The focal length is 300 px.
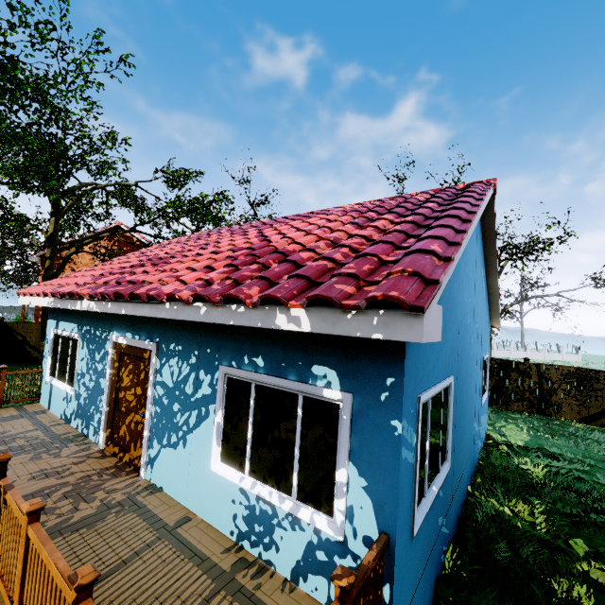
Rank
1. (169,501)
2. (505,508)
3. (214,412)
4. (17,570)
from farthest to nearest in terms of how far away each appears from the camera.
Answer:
(505,508) → (169,501) → (214,412) → (17,570)

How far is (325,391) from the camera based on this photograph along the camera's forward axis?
317 cm

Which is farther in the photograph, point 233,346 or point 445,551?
point 445,551

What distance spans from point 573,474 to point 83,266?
2867cm

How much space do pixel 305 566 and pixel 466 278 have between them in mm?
5165

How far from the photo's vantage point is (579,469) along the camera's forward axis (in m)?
8.51

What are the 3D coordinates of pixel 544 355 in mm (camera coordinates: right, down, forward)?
(39853, 8778, 49719)

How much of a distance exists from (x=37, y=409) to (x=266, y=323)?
858 centimetres

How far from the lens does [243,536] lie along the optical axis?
3686 mm

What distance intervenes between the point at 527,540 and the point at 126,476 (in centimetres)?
712

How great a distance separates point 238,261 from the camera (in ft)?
15.2

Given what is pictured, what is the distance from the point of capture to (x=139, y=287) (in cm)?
485

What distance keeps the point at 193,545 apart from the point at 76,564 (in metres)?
1.19

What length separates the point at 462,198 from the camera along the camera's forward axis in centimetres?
495

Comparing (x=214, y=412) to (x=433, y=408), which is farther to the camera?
(x=214, y=412)

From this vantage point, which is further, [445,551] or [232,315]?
[445,551]

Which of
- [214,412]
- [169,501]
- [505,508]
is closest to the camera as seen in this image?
[214,412]

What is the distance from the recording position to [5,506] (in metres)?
3.01

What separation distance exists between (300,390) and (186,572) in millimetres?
2288

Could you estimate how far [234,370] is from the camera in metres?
3.98

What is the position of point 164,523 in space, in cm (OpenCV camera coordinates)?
(-182, 292, 400)

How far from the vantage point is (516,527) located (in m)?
5.60

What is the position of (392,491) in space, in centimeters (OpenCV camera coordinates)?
(81, 169, 272)
